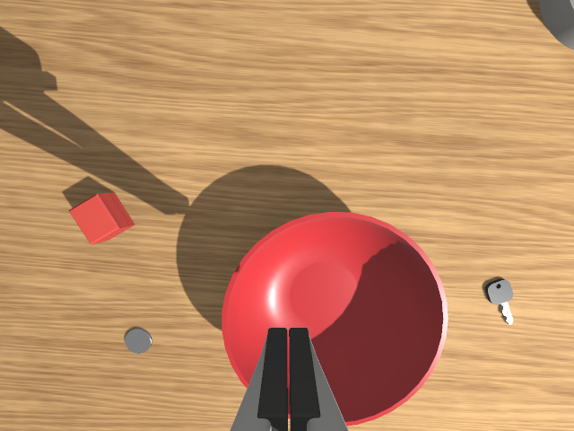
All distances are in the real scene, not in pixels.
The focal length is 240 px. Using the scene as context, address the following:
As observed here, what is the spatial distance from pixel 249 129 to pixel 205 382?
0.213 m

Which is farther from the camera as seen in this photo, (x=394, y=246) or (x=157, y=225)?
(x=157, y=225)

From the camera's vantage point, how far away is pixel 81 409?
0.691 feet

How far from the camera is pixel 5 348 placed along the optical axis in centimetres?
20.5

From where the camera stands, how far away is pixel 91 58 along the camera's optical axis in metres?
0.182

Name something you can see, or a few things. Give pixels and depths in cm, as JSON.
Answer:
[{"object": "block", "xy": [101, 217], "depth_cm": 17.3}, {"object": "key", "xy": [500, 296], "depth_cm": 19.7}, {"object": "coin", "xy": [138, 340], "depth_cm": 20.2}, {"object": "bowl", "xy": [343, 307], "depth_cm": 19.7}]

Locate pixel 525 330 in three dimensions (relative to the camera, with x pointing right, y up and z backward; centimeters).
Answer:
(19.9, -9.6, -20.3)

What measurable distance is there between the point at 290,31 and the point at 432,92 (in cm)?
11.6

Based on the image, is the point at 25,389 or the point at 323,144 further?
the point at 25,389

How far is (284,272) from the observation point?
0.634 ft

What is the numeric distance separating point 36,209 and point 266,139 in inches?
7.51

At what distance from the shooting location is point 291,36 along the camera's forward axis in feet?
0.591

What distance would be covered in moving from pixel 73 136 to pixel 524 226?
0.360 m

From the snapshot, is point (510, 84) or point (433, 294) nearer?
point (433, 294)

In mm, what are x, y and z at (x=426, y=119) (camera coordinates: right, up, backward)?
(107, 73, -186)

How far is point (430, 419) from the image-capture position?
212 mm

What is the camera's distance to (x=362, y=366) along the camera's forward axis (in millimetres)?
186

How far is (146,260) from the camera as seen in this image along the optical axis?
19.7cm
